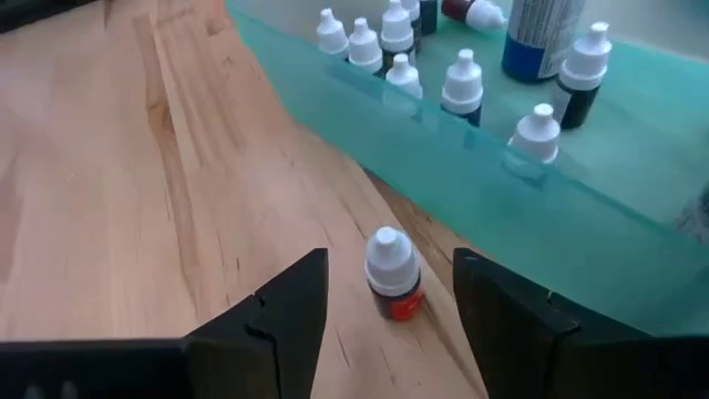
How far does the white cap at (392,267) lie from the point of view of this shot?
112 millimetres.
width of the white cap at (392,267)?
17 millimetres.
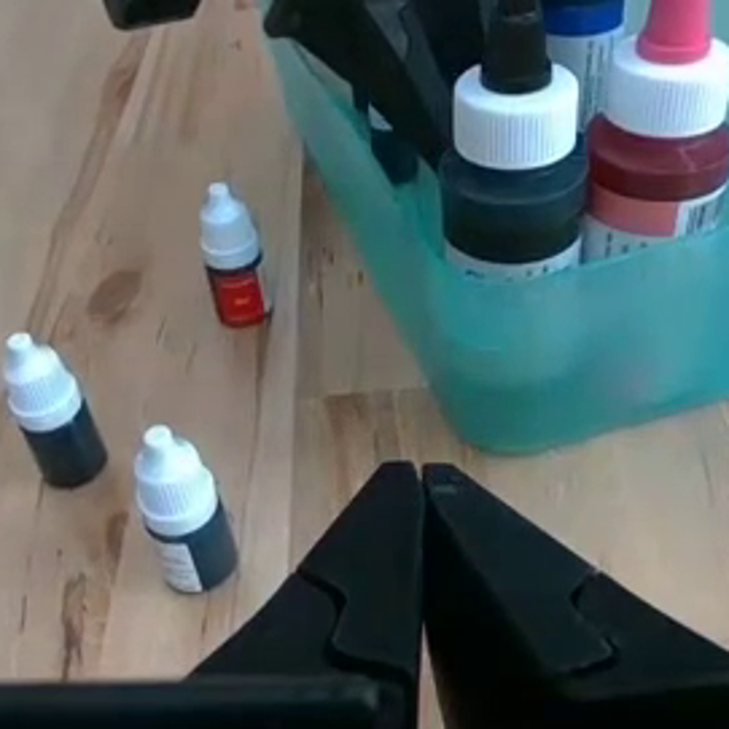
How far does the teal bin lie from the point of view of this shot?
207 millimetres.
